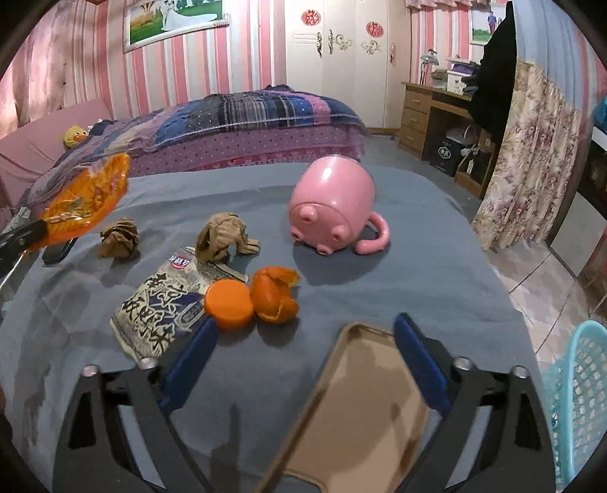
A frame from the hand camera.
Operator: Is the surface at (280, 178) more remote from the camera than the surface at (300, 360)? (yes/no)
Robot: yes
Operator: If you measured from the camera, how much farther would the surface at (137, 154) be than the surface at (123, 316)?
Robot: Approximately 65.5 cm.
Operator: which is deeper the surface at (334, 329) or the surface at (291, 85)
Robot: My answer is the surface at (291, 85).
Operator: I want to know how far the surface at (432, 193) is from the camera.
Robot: 30.6 cm, roughly.
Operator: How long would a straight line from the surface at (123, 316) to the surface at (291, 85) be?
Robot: Looks like 248.2 cm.
